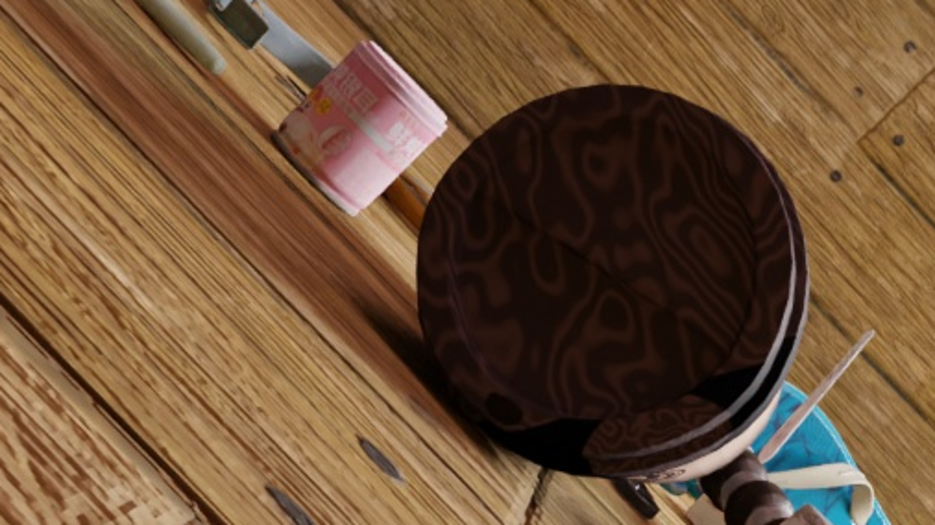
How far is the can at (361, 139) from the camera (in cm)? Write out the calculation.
Opposite edges: (410, 76), (309, 178)
Actual size ≈ 8.0 cm
Apparent size = √((410 − 309)² + (178 − 76)²) = 144 px
Focal length ≈ 1700 px
Depth = focal length × actual size ÷ apparent size = 1700 × 8.0 ÷ 144 = 94.4 cm
